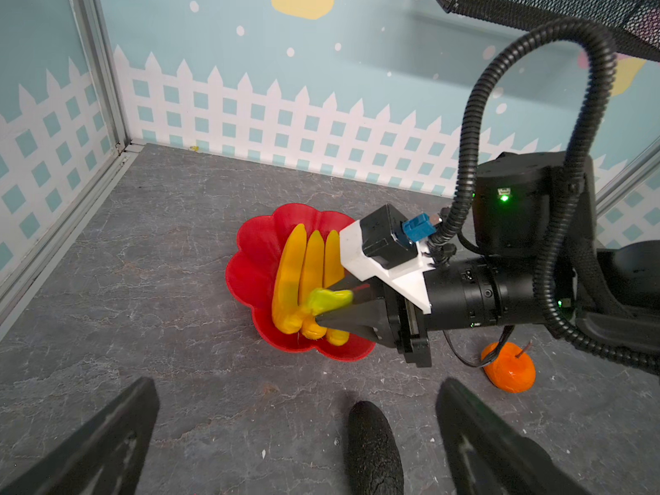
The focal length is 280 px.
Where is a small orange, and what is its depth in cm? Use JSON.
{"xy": [511, 372], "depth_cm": 36.6}
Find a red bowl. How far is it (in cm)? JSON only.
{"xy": [263, 234], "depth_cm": 44.8}
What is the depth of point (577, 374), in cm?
42.6
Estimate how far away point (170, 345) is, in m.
0.344
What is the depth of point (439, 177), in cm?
70.8
